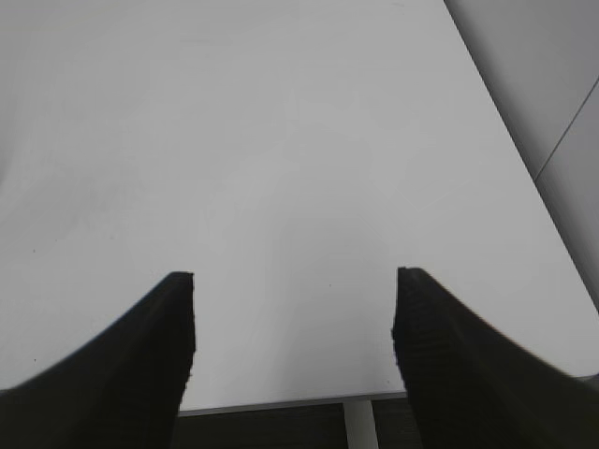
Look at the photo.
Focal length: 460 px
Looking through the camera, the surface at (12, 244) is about 39.8 cm away.
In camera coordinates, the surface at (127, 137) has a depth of 47.4 cm.
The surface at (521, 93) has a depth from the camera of 51.2 cm.
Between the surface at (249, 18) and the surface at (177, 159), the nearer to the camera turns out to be the surface at (177, 159).
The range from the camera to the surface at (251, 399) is 32.8 cm.
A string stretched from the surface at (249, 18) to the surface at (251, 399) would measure 47.6 cm.
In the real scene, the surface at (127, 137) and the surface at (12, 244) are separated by 14.6 cm, point to point.
